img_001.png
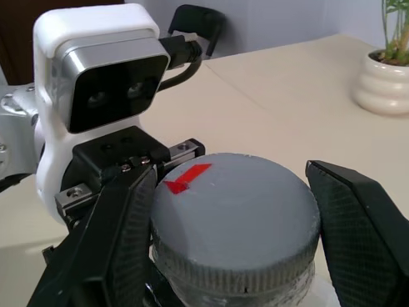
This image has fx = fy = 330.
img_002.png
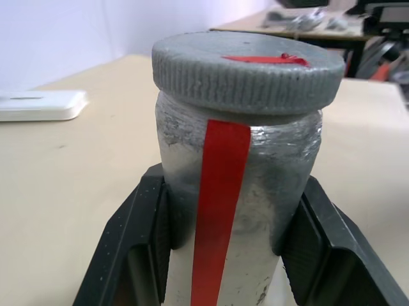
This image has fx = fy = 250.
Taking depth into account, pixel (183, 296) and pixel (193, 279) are fourteen millimetres apart.
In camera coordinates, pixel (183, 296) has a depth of eighty-four millimetres.
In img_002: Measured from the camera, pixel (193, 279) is seventy-six millimetres away.
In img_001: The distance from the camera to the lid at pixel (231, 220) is eighty-seven millimetres.
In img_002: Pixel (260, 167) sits fifty-seven millimetres from the camera.
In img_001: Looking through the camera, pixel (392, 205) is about sixty-nine millimetres away.
